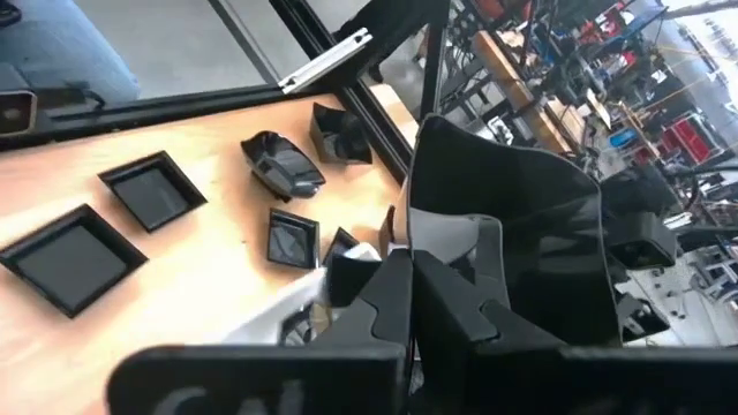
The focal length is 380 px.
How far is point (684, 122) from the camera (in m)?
2.67
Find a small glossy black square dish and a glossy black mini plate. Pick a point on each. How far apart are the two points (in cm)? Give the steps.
Small glossy black square dish: pixel (73, 258), depth: about 26.3 cm
Glossy black mini plate: pixel (293, 247), depth: about 39.9 cm
Offset in the image plane: about 13.0 cm
Depth offset = 39.9 - 26.3 = 13.6 cm
Distance = sqrt(offset in the image plane^2 + depth offset^2) = sqrt(13.0^2 + 13.6^2) = 18.8 cm
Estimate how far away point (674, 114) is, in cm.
267.0
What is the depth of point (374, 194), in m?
0.55
